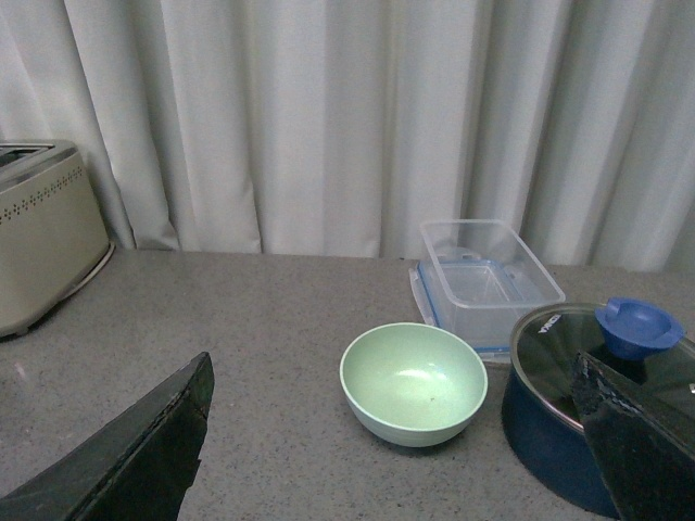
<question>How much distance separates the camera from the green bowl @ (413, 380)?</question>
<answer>Approximately 44.3 centimeters.</answer>
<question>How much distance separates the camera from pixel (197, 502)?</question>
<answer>Approximately 34.5 centimeters.</answer>
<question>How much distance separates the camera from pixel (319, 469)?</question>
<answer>Approximately 36.9 centimeters.</answer>
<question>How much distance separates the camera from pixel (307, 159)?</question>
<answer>Approximately 60.4 centimeters.</answer>
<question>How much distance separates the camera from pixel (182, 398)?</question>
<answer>Approximately 8.3 centimeters.</answer>
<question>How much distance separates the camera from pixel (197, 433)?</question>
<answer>Approximately 9.1 centimeters.</answer>
